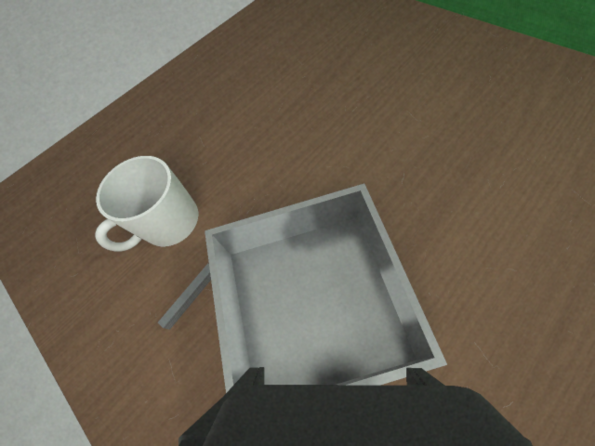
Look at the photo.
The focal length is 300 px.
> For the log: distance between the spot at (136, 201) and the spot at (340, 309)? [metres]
0.28
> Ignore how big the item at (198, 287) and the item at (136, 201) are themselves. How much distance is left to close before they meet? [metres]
0.05
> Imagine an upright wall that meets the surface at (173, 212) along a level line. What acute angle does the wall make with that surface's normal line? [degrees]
88
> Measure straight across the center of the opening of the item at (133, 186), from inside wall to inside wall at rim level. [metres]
0.07
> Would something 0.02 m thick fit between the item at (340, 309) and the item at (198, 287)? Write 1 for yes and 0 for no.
0
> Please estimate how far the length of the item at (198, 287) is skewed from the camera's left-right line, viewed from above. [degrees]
54
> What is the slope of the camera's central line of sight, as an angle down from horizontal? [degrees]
63
